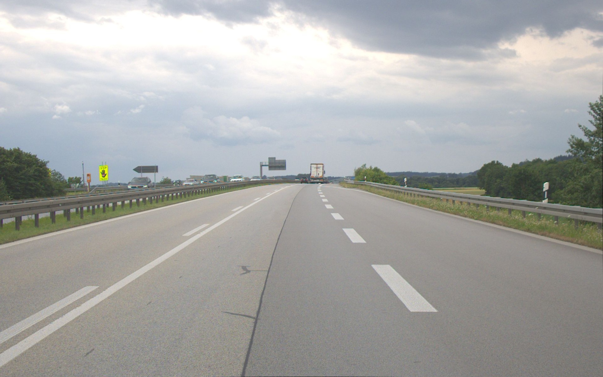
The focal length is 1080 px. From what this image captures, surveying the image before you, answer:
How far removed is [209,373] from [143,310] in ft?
12.1

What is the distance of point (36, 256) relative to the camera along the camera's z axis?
18.1m

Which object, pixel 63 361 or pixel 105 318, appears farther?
pixel 105 318

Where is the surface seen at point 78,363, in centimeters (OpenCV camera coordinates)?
(-171, 137, 830)

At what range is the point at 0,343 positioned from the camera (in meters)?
9.23

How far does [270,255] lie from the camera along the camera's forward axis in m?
19.3

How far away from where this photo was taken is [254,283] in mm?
14401

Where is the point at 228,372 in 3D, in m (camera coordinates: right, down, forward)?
(-0.53, 1.39, 8.05)

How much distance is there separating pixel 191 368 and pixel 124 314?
10.6 ft

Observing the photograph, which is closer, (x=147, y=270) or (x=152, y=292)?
(x=152, y=292)

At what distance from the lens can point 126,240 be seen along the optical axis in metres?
23.1

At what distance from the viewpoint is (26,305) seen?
1180 cm

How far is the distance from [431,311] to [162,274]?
4931 mm

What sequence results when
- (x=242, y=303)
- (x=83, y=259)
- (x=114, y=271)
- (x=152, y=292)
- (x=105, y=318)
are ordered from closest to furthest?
(x=105, y=318), (x=242, y=303), (x=152, y=292), (x=114, y=271), (x=83, y=259)

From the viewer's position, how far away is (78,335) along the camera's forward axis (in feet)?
31.8

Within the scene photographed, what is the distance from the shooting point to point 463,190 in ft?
145

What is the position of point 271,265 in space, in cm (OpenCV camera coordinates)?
(-45, 128, 1705)

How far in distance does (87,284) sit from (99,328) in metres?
3.80

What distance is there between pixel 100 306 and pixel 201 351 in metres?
3.08

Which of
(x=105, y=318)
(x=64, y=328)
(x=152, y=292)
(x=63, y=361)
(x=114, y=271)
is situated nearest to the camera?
(x=63, y=361)

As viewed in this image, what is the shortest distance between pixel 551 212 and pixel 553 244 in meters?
8.61

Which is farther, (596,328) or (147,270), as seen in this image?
(147,270)

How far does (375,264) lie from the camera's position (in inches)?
691
